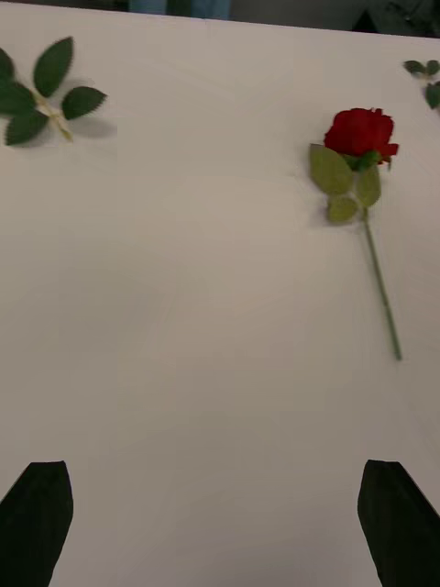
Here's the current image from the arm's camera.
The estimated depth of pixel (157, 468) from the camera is 273 millimeters.
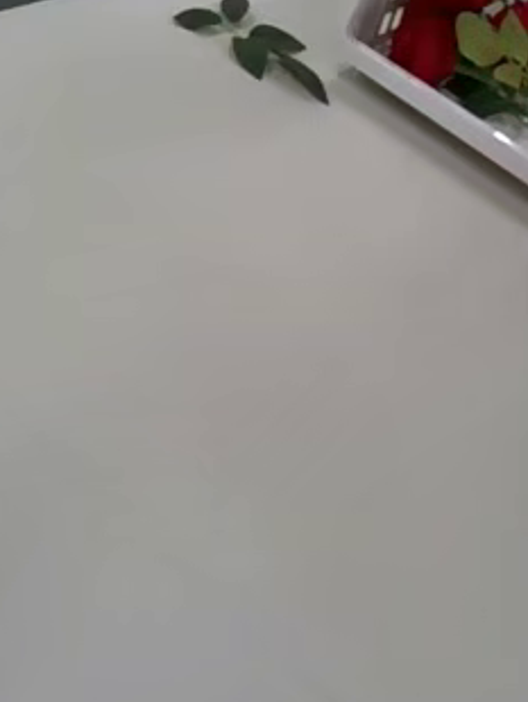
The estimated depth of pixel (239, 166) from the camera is 665 millimeters.
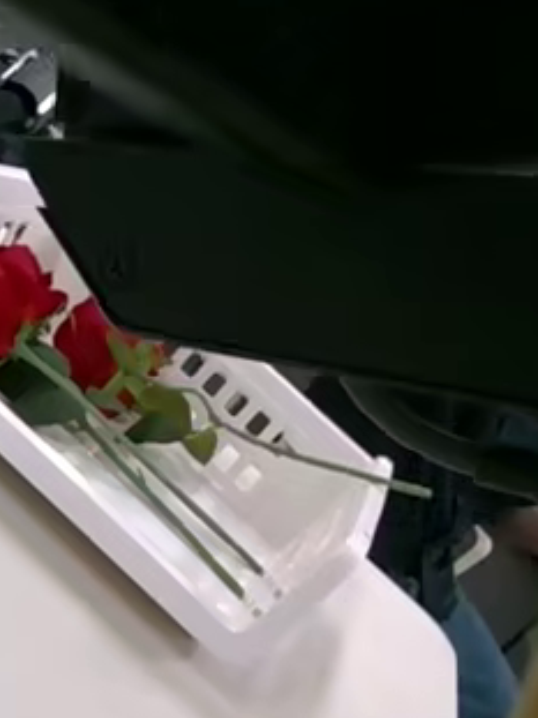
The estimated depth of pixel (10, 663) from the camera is 418 millimeters.
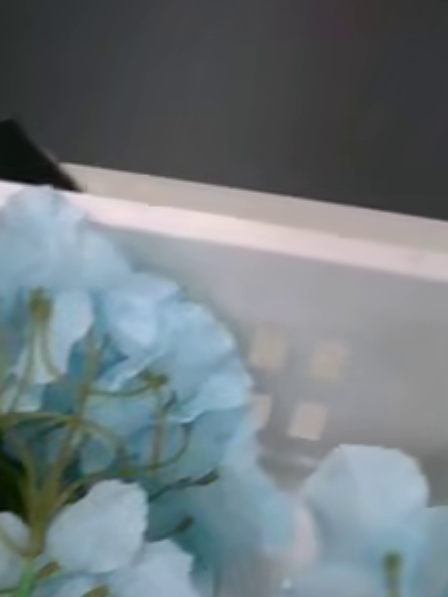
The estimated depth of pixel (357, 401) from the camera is 328 millimeters.
